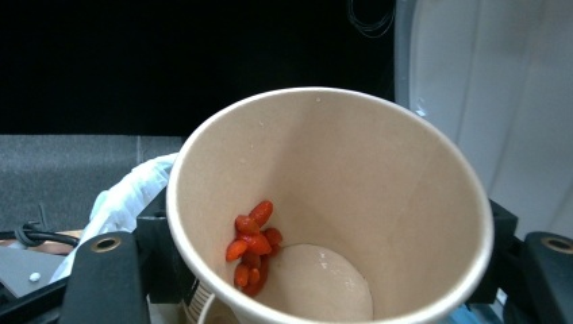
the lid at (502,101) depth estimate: 130 mm.
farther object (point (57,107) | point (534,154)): Point (57,107).
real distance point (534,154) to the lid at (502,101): 27 mm.
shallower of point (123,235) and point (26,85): Point (123,235).
